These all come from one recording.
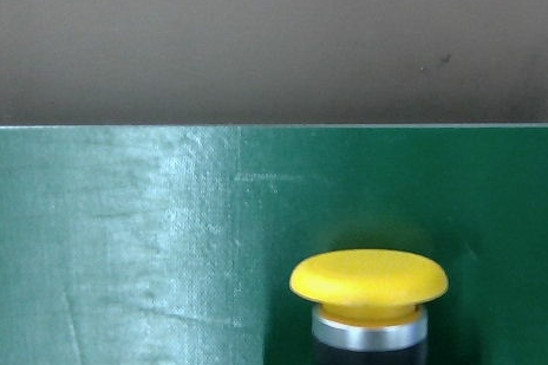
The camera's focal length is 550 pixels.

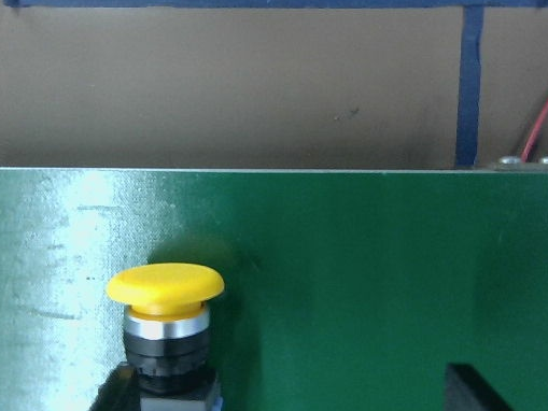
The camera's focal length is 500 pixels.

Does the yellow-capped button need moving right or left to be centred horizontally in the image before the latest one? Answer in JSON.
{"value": "left"}
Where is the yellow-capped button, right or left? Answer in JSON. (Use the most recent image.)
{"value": "left"}
